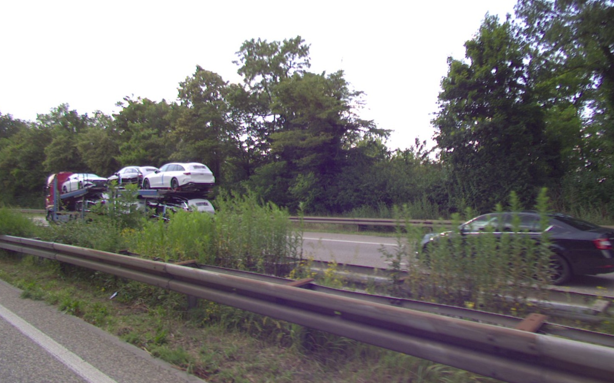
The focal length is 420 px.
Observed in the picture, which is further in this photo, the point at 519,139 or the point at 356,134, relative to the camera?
the point at 356,134

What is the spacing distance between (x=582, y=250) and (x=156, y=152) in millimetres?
35570

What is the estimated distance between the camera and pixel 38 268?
8966mm

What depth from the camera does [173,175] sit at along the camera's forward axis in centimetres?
2179

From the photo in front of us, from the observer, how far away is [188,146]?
3665 centimetres

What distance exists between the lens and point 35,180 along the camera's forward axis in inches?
2379

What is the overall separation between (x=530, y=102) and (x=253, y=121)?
19605mm

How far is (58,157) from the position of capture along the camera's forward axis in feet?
172

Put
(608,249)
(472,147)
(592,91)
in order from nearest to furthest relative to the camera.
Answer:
1. (608,249)
2. (472,147)
3. (592,91)

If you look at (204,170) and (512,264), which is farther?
(204,170)

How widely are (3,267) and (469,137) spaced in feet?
58.4

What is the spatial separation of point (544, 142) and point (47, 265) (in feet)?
68.0

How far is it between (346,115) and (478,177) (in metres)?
8.08

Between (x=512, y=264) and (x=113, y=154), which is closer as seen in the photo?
(x=512, y=264)

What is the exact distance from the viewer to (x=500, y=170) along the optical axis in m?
18.7

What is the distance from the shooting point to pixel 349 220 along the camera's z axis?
21.0m

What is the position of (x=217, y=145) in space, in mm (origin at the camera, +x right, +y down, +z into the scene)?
(-6775, -3473, 32916)

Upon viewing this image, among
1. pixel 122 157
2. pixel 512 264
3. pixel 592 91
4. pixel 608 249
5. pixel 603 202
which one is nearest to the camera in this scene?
pixel 608 249

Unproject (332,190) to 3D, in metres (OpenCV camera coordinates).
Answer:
(1.65, -0.07, 26.32)

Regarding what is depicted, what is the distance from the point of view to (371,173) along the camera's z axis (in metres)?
26.4

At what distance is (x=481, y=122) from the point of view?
21.8m

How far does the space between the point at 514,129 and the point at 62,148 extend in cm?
5131

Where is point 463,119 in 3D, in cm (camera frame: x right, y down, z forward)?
(745, -333, 1963)
